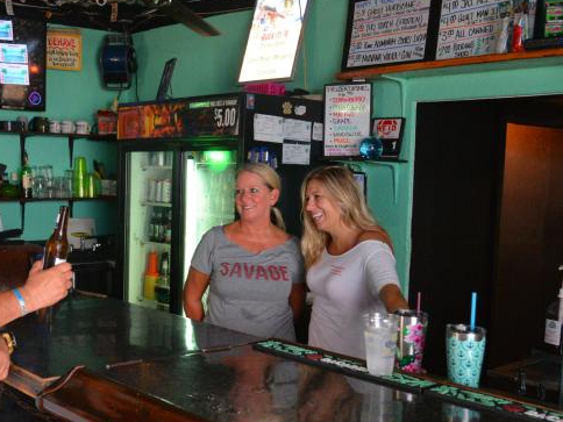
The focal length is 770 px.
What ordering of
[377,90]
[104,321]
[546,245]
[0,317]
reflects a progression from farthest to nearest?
[546,245]
[377,90]
[104,321]
[0,317]

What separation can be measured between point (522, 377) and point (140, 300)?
133 inches

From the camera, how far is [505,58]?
395cm

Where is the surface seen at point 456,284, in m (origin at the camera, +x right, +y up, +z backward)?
(1.12, -0.48, -5.09)

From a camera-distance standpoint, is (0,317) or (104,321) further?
(104,321)

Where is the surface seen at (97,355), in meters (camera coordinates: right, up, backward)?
(-0.56, -0.44, -2.28)

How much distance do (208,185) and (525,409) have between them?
153 inches

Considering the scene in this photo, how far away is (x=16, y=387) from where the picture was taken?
2.17 metres

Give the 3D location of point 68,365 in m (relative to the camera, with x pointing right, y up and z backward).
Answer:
(-0.62, -0.45, -2.16)

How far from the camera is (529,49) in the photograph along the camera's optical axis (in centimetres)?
386

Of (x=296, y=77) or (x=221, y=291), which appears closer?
(x=221, y=291)

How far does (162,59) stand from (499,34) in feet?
10.7

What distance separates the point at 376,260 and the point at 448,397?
106 cm

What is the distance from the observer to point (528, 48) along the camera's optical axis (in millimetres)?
3863

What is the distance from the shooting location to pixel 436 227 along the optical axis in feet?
16.2

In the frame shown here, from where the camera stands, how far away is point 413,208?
15.6ft

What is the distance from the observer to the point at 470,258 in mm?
5182

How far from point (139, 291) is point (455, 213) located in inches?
99.0

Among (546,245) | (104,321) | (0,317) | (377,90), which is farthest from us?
(546,245)

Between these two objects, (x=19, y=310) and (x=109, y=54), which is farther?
(x=109, y=54)

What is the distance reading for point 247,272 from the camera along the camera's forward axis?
10.9 ft

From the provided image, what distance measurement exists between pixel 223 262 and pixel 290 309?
36 cm

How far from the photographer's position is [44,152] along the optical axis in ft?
21.4
